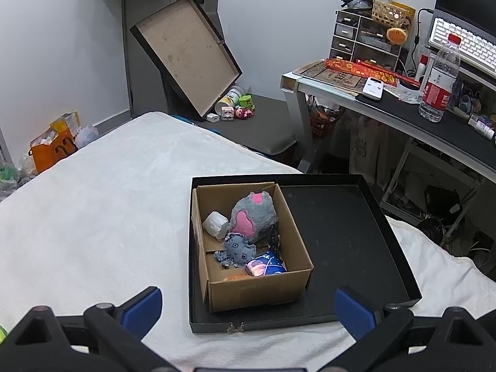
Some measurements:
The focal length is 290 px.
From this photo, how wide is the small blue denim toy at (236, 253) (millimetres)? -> Around 65 millimetres across.
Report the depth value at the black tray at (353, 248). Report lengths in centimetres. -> Roughly 57 centimetres.
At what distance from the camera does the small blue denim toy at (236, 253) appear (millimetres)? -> I'd say 504 millimetres.
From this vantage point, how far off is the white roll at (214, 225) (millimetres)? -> Around 529 millimetres.
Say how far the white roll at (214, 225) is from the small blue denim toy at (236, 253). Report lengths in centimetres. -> Best guess: 7 centimetres.
